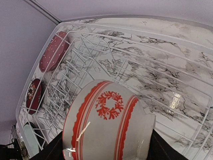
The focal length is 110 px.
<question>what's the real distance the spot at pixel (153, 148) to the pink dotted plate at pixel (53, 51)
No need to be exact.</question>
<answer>~0.49 m.</answer>
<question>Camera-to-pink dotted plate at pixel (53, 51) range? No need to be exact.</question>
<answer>~0.46 m.</answer>
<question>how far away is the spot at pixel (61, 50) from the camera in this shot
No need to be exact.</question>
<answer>~0.42 m.</answer>
